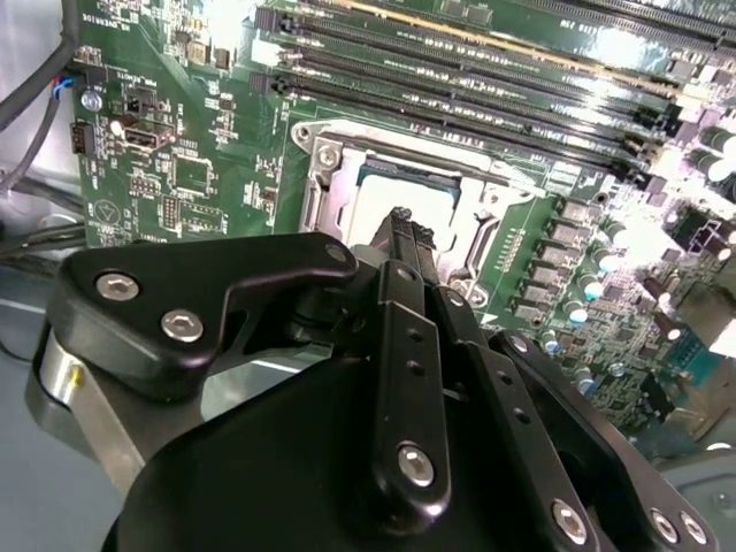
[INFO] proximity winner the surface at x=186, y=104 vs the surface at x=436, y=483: surface at x=436, y=483
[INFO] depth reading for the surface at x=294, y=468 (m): 0.063
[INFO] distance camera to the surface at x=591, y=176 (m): 0.184
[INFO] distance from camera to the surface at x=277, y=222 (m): 0.206
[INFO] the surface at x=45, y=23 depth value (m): 0.182
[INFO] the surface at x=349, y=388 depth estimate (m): 0.082
